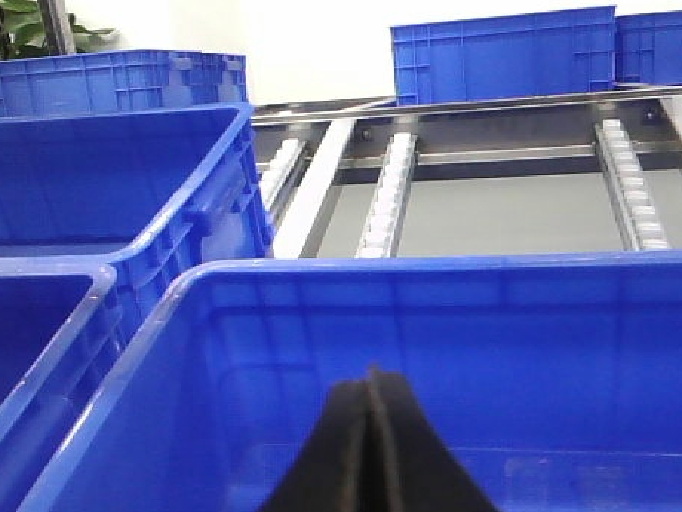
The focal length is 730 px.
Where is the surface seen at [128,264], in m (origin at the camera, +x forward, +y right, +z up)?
(0.522, -0.151, -0.006)

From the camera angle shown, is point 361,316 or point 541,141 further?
point 541,141

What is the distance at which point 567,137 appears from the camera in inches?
42.74

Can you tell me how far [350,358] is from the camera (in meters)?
0.509

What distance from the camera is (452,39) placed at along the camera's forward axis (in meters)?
1.419

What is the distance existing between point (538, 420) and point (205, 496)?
232mm

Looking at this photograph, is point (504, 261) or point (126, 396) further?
point (504, 261)

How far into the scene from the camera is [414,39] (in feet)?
4.700

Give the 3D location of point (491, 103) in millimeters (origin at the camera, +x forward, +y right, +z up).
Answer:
(1116, 232, 236)

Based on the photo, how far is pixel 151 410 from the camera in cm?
42.8

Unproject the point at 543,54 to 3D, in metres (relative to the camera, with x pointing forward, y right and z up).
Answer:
(1.398, 0.391, 0.390)

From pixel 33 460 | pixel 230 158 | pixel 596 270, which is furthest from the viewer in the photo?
pixel 230 158

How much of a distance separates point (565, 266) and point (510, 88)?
106.2 centimetres

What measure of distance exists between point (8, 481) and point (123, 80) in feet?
4.357

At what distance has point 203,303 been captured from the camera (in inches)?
19.51

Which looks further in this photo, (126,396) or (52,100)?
(52,100)

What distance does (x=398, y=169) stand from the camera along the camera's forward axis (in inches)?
39.35

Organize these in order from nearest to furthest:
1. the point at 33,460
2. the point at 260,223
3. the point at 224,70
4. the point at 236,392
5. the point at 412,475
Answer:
the point at 412,475
the point at 33,460
the point at 236,392
the point at 260,223
the point at 224,70

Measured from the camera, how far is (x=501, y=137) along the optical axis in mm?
1103

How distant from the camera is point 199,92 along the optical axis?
1772 mm

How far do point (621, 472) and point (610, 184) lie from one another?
1.607 feet

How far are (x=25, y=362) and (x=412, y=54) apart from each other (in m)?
1.068

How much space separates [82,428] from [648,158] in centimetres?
89.3
